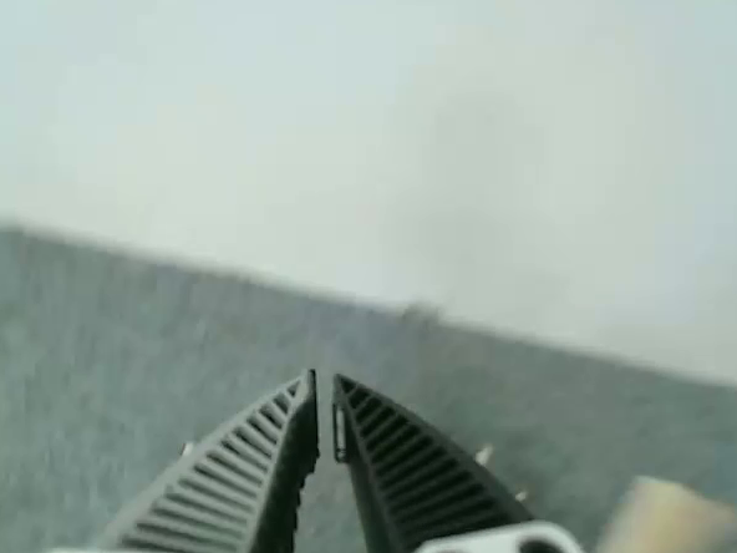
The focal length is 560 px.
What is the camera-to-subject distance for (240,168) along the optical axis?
37.7 cm

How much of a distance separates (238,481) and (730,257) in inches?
15.01

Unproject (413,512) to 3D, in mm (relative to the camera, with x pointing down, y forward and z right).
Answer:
(34, 81, 7)

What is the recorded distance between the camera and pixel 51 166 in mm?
409

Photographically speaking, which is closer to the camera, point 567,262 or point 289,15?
point 289,15

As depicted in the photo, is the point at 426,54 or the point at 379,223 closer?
the point at 426,54

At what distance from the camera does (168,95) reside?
1.111 feet

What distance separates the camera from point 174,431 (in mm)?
331

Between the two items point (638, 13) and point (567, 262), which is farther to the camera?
point (567, 262)

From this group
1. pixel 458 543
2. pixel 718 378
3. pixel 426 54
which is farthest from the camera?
pixel 718 378

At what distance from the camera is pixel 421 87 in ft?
1.001

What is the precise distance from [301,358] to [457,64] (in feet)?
0.676

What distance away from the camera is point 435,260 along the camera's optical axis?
1.382ft

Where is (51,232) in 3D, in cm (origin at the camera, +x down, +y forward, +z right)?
(-3.0, 39.3, -21.9)

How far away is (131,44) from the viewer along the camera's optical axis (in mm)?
315

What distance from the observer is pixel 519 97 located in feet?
0.985

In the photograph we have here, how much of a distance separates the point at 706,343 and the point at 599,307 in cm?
9.5

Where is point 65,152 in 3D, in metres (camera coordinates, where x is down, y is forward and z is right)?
(-0.085, 0.395, -0.209)

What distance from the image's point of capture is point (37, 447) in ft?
1.021

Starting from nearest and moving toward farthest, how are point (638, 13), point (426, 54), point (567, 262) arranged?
1. point (638, 13)
2. point (426, 54)
3. point (567, 262)

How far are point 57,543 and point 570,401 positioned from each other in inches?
12.76

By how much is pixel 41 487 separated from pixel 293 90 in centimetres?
25.4

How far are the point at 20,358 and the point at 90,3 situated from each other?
205mm
